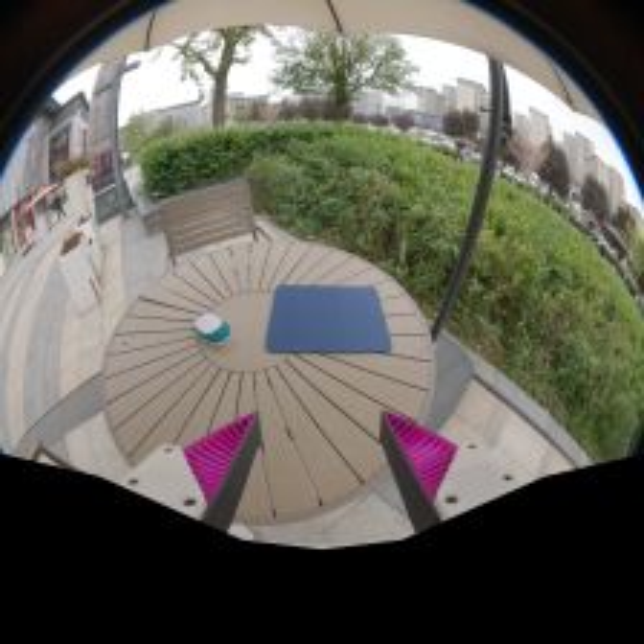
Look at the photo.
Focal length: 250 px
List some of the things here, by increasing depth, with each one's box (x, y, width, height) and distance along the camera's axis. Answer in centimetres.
teal and white cup: [196, 313, 34, 32], 47.4 cm
blue rectangular mat: [264, 285, 127, 69], 55.3 cm
wooden slatted chair: [158, 178, 109, 89], 105.0 cm

